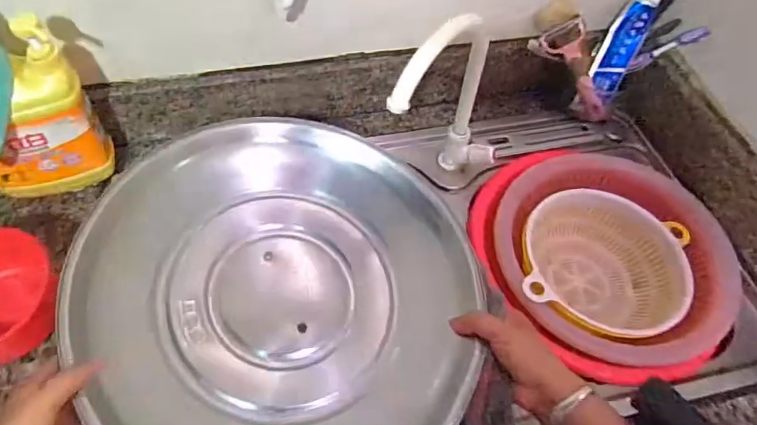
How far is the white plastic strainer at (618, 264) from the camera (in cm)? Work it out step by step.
Edges: (522, 281), (694, 281)
Real size ≈ 23.1 cm
Size in pixels = 694 - 522 = 172 px
Focal length ≈ 490 px
Depth = focal length · real size / size in pixels = 490 · 23.1 / 172 = 65.8 cm
